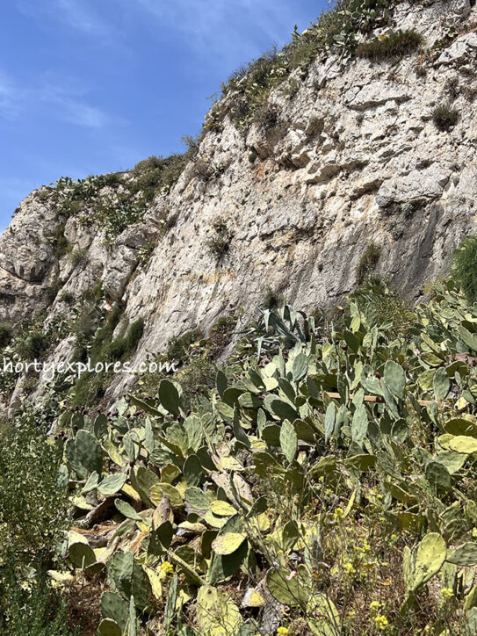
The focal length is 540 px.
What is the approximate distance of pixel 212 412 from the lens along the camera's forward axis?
322 centimetres

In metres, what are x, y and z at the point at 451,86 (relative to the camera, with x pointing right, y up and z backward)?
(3.45, 3.77, -8.43)

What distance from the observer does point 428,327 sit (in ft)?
13.2

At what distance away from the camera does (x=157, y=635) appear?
6.23 ft

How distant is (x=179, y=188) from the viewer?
15210 millimetres

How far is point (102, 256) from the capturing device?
19.4 metres

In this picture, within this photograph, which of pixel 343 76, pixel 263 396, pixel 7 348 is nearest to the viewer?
pixel 263 396

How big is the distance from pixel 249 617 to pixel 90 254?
19382 millimetres

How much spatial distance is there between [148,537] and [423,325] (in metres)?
2.93

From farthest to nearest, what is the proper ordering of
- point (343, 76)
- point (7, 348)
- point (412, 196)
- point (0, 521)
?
point (7, 348) > point (343, 76) > point (412, 196) > point (0, 521)

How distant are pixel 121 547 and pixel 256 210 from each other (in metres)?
9.47

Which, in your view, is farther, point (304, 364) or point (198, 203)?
point (198, 203)

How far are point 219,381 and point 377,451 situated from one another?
1323mm

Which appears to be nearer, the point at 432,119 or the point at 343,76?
the point at 432,119

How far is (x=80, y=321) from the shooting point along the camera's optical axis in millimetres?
16966

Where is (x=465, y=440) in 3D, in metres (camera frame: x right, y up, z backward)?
(0.89, -0.48, -2.11)

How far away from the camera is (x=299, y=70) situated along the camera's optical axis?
37.2 ft

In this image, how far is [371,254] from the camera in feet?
27.7

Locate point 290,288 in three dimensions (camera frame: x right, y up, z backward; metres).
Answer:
(0.94, 0.54, -9.69)

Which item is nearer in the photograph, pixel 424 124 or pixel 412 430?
pixel 412 430

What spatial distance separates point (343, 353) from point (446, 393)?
103 cm

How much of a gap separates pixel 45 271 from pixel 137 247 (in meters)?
7.37

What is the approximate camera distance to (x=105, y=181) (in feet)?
78.7
